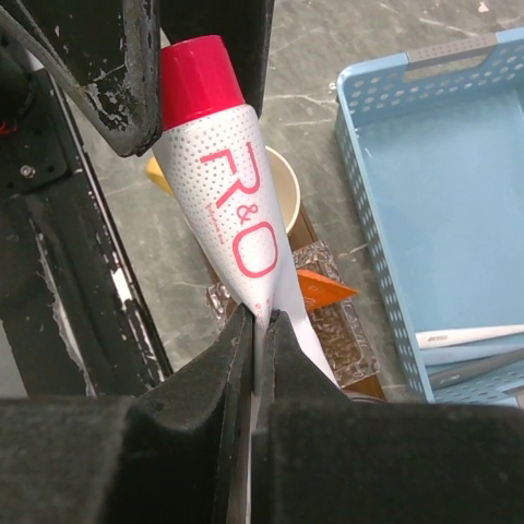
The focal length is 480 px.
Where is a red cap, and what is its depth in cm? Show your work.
Pixel: (202, 93)
Edges: (179, 42), (204, 115)
Size in pixels = √((204 − 179)² + (115 − 42)²) = 77 px
Real size ≈ 1.9 cm
Distance = focal length × real size / size in pixels = 480 × 1.9 / 77 = 11.8 cm
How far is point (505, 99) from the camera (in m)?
0.47
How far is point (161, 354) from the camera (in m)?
0.43
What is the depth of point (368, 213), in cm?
40.3
